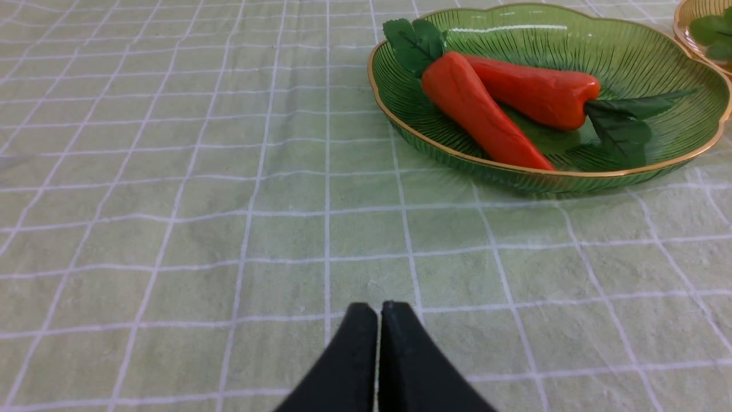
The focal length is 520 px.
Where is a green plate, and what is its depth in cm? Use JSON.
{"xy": [537, 35], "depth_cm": 45.5}
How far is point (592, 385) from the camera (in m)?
0.237
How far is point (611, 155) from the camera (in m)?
0.348
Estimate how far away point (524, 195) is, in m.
0.332
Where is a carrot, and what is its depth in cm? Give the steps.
Pixel: (547, 93)
Opposite edges: (525, 115), (533, 67)
Span in pixels = √((533 - 525)² + (115 - 67)²) = 49 px
Actual span ≈ 3.4 cm
Depth = focal length × actual span / span in pixels = 520 × 3.4 / 49 = 36.1 cm
